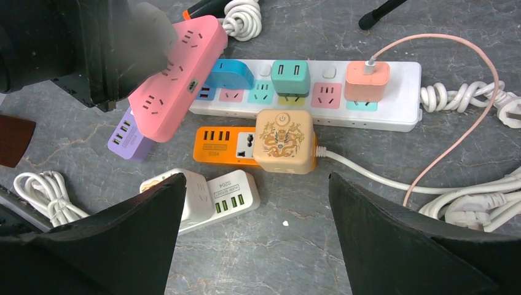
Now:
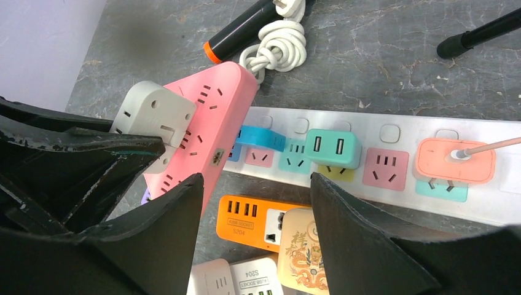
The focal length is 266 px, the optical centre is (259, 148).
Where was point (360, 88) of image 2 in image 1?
[308, 49]
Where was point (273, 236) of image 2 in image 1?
[243, 153]
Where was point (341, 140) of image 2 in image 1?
[297, 66]
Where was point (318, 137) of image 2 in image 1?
[281, 65]
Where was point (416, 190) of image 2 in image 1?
[347, 107]
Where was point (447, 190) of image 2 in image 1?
[365, 105]
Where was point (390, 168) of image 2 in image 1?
[329, 94]
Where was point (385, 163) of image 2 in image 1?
[326, 92]
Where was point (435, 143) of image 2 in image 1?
[357, 63]
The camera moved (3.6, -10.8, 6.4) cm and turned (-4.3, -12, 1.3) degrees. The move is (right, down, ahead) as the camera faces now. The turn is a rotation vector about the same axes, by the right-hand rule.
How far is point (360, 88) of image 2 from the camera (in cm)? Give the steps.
Match in image 1: (308, 49)
Lens distortion: small
With the camera's turn undone = (308, 49) rotated by (4.3, 12, -1.3) degrees = (369, 16)
Disparity in y = 16 − 88 = -72 px
Pixels from centre = 16 − 148 = -132 px
Depth = (focal length × move down − pixels from centre × move ahead) / disparity = (266 × (-10.8) − (-132) × 6.4) / (-72) = (-2872.8 − (-844.8)) / (-72) = -2028 / (-72) = 28.2 cm
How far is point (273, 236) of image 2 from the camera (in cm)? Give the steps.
Match in image 1: (243, 153)
Lens distortion: small
With the camera's turn undone = (243, 153) rotated by (4.3, 12, -1.3) degrees = (299, 133)
Disparity in y = 133 − 236 = -103 px
Pixels from centre = 133 − 148 = -15 px
Depth = (focal length × move down − pixels from centre × move ahead) / disparity = (266 × (-10.8) − (-15) × 6.4) / (-103) = (-2872.8 − (-96)) / (-103) = -2776.8 / (-103) = 27.0 cm
